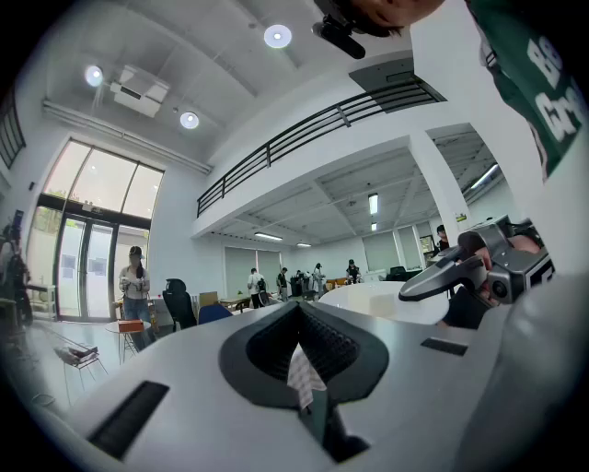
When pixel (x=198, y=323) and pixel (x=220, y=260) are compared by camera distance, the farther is pixel (x=220, y=260).
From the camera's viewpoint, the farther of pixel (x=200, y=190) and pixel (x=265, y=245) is pixel (x=265, y=245).
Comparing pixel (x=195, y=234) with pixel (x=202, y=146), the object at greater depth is pixel (x=202, y=146).
